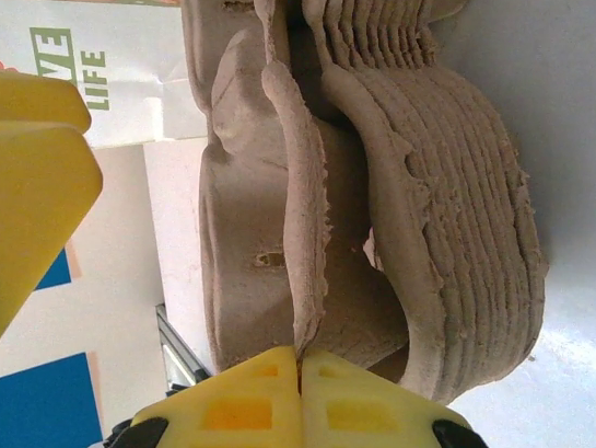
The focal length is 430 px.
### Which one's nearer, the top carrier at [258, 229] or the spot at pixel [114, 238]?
The top carrier at [258, 229] and the spot at pixel [114, 238] differ in depth, and the closer of them is the top carrier at [258, 229].

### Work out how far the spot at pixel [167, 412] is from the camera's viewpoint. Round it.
Relative to the camera, the spot at pixel [167, 412] sits at a depth of 0.07 meters.

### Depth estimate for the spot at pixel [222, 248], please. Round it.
The spot at pixel [222, 248] sits 0.17 meters from the camera.

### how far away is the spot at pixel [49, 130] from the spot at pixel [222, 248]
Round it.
A string stretched from the spot at pixel [222, 248] to the spot at pixel [49, 130] would measure 0.10 meters.

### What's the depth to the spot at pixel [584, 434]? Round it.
The spot at pixel [584, 434] has a depth from the camera of 0.16 meters.

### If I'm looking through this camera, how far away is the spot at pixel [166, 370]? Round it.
From where the picture was taken, the spot at pixel [166, 370] is about 0.77 meters away.

